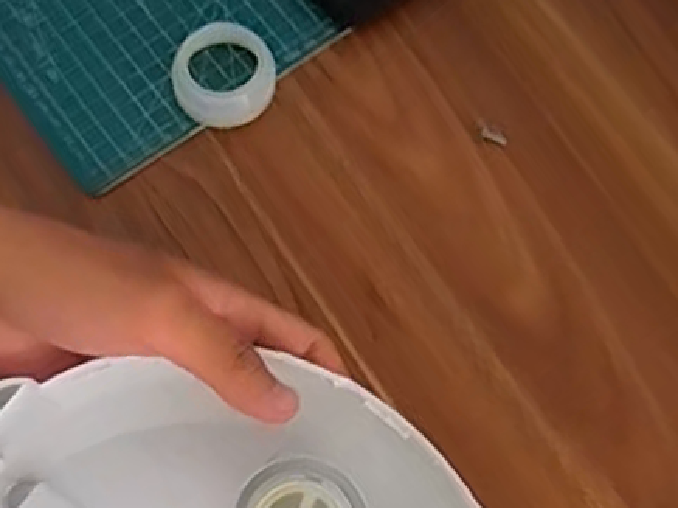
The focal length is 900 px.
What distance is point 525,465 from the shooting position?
1.217ft

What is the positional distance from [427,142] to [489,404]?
11.8 cm

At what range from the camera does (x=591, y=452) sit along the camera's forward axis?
37.4 cm

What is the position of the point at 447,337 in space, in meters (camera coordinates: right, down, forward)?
(0.044, 0.036, 0.382)

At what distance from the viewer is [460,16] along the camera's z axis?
431 mm

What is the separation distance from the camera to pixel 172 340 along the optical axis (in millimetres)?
276

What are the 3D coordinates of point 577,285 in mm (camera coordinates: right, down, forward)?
(100, 15, 402)

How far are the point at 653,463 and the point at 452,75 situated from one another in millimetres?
186

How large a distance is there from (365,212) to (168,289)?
137 mm

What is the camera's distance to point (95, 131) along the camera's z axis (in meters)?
0.40

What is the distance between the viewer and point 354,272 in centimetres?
38.7

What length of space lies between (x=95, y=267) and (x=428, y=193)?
0.17m

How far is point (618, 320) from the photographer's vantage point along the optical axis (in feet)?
1.31

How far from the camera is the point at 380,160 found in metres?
0.41

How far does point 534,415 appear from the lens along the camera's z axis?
1.236ft

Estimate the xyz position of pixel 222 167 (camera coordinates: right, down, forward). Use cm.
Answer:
(-5.3, -3.8, 39.8)

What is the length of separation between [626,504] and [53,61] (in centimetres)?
31.1
